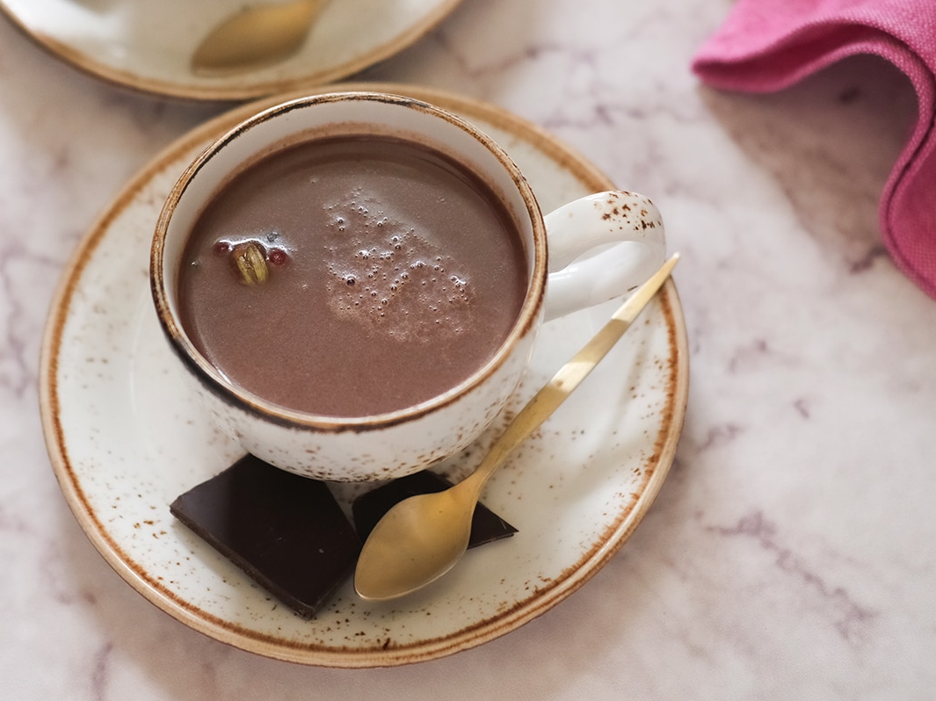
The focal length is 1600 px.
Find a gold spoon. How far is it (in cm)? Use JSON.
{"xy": [450, 509], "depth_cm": 37.2}
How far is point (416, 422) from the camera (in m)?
0.341
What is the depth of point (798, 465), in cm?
40.9
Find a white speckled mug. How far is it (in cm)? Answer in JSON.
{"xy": [460, 411], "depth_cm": 34.7}
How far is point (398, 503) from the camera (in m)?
0.377
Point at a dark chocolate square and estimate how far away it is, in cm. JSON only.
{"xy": [275, 530], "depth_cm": 37.4}
